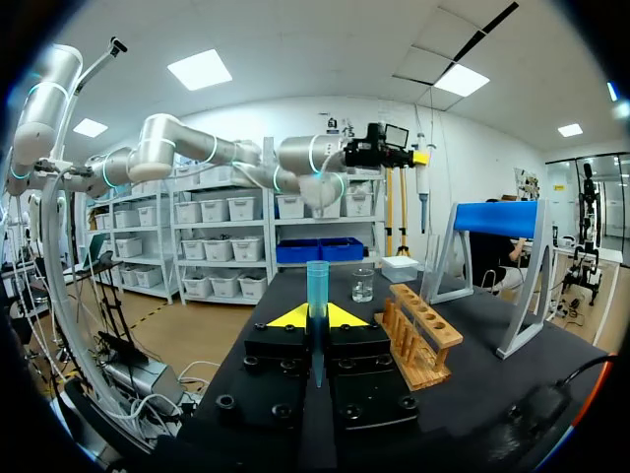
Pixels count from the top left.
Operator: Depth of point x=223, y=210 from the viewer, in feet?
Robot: I'd say 6.7 feet.
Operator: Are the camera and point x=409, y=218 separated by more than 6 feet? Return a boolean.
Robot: true
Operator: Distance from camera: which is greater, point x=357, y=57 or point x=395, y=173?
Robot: I'd go with point x=395, y=173.
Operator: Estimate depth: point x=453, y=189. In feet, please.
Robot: 8.4 feet, roughly.
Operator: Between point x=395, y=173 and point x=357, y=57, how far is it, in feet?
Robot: Somewhere around 4.9 feet.
